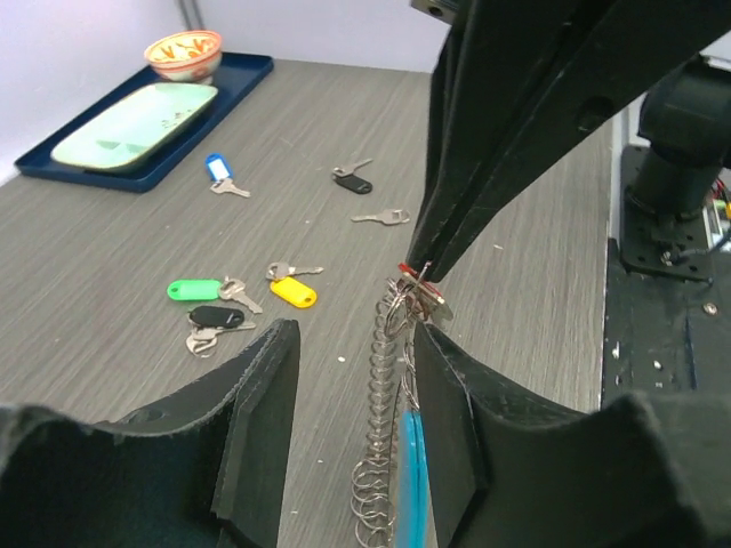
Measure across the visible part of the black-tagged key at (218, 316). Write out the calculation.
Real span: about 4.8 cm
Opposite edges: (188, 315), (243, 318)
Apparent span = sqrt((243 - 188)^2 + (318 - 315)^2) = 55 px
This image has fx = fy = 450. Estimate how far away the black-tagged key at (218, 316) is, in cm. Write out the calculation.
Depth = focal length * real span / apparent span = 450 * 4.8 / 55 = 39.3 cm
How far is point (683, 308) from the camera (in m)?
0.360
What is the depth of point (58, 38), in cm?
61.1
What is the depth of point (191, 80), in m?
0.664
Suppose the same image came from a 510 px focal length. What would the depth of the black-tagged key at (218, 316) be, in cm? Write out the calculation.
Depth = focal length * real span / apparent span = 510 * 4.8 / 55 = 44.5 cm
